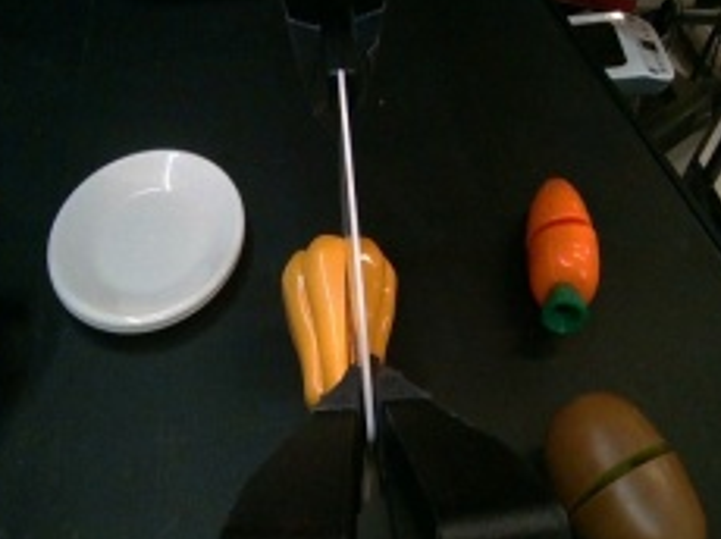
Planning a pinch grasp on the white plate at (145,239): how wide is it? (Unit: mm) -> Roughly 104 millimetres.
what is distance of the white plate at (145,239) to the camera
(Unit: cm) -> Roughly 28.5 centimetres.
